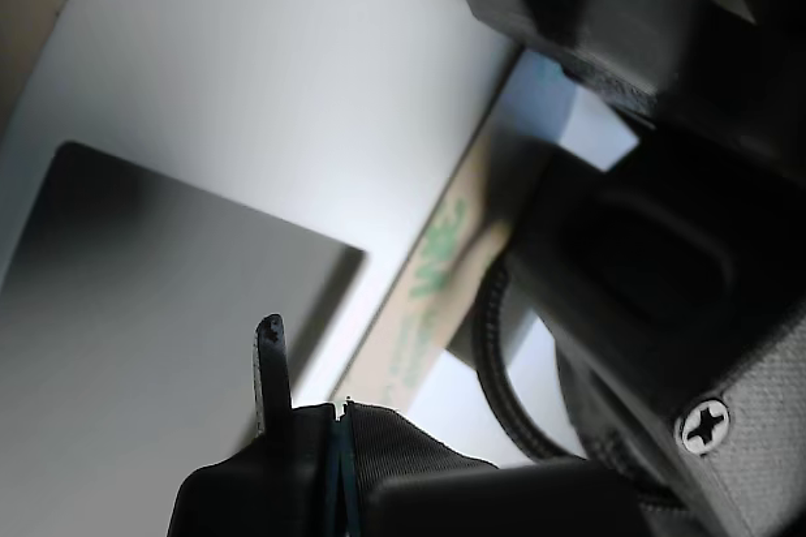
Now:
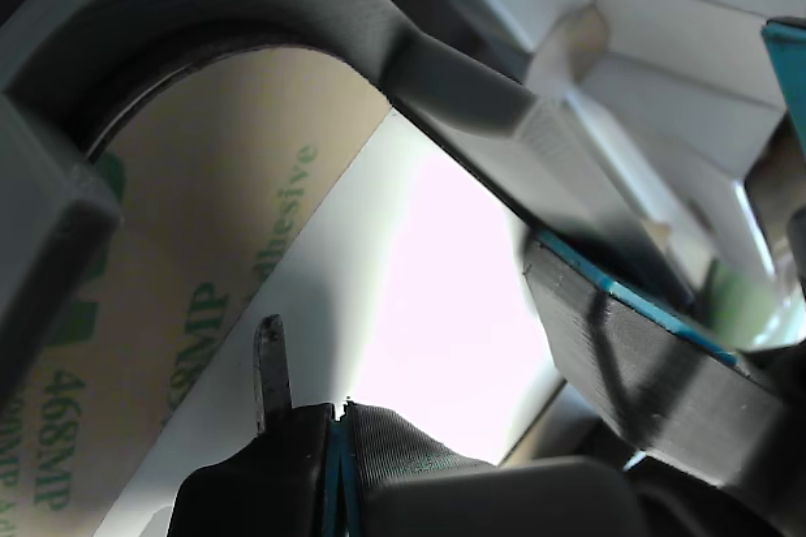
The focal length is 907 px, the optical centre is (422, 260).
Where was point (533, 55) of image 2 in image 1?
out of view
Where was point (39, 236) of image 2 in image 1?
out of view
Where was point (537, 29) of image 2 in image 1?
out of view
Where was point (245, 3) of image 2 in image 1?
out of view
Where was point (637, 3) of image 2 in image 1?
out of view
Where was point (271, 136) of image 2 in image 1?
out of view
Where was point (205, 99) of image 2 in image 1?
out of view
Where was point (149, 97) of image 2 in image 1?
out of view
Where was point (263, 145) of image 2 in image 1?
out of view
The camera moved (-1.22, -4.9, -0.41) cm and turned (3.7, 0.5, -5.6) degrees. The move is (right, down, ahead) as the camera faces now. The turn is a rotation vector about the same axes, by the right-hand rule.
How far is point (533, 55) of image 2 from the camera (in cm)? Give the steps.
Match in image 1: out of view, so can't triangulate
Depth by eye ≈ 29.5 cm
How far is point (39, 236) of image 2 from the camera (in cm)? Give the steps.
Match in image 1: out of view, so can't triangulate
Depth by eye ≈ 6.5 cm
